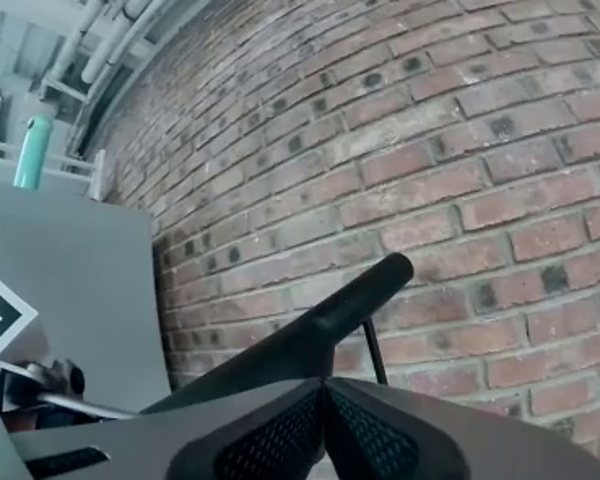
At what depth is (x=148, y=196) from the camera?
0.78 metres

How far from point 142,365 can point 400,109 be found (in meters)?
0.74

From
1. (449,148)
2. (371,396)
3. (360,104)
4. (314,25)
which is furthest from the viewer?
(314,25)

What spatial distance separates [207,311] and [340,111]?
0.52 metres

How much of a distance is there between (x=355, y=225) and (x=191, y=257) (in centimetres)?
43.1

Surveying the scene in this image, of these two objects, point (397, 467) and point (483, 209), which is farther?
point (483, 209)

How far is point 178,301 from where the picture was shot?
0.62 metres

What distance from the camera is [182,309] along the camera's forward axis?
24.00 inches

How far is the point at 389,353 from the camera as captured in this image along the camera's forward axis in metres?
0.33

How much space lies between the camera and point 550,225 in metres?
0.23

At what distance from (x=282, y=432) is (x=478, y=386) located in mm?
344

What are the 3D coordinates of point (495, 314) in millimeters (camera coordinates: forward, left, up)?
(263, -262, -100)

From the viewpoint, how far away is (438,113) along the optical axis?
0.33m

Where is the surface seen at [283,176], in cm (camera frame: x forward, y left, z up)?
(47.8, 3.3, 12.4)

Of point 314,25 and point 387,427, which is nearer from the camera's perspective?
point 387,427

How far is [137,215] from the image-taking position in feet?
1.92

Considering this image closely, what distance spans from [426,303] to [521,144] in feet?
0.91

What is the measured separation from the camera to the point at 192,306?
58.7 centimetres

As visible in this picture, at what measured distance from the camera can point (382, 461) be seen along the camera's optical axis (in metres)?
0.06

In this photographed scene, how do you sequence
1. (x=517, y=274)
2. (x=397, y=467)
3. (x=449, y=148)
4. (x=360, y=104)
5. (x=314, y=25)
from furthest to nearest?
(x=314, y=25)
(x=360, y=104)
(x=449, y=148)
(x=517, y=274)
(x=397, y=467)

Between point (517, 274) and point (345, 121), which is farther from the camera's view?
point (345, 121)

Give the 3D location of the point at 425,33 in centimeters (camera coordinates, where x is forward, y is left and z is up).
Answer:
(35.3, -22.2, 39.5)

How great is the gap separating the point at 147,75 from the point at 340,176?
1256 millimetres
